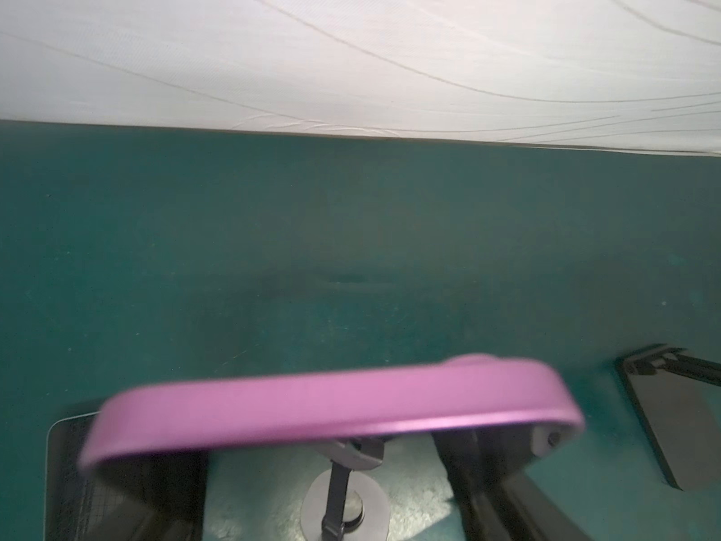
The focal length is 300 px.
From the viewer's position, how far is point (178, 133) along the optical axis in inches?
12.84

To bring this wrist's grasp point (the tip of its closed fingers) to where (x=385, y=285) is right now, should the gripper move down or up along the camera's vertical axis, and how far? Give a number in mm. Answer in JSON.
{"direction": "up", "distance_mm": 33}

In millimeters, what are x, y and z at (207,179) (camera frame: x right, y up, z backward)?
(-171, 95, -318)

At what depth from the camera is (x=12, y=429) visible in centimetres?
23.3

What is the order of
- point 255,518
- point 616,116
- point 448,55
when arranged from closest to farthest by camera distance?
point 255,518 → point 448,55 → point 616,116

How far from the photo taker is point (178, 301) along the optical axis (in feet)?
0.926

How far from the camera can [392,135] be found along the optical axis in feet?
1.236

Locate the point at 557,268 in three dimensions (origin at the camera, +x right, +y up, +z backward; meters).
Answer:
(0.218, 0.004, -0.367)

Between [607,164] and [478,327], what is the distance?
0.908 feet

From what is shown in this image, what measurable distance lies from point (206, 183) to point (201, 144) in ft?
0.158

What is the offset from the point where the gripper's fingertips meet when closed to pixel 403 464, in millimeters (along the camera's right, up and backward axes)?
(47, -116, -191)

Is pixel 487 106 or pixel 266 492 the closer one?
pixel 266 492

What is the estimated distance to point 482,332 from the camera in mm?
332

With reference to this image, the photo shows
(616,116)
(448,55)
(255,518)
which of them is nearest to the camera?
(255,518)

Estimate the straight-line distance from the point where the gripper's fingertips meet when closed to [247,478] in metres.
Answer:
0.222

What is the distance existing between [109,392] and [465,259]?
1.218 ft

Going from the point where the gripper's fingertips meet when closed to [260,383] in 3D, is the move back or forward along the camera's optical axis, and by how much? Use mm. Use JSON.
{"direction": "back", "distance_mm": 55}

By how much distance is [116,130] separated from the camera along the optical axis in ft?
1.029

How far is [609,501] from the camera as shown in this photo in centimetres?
31.4

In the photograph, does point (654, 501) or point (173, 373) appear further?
point (654, 501)

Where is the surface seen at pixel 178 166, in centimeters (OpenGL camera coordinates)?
(-20.5, 10.9, -31.6)

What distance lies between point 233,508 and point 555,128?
20.27 inches

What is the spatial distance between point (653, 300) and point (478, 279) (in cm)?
20.1

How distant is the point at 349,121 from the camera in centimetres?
35.0

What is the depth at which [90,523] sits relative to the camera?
0.226 m

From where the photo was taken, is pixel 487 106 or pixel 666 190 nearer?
pixel 487 106

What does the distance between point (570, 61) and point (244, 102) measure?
0.321 meters
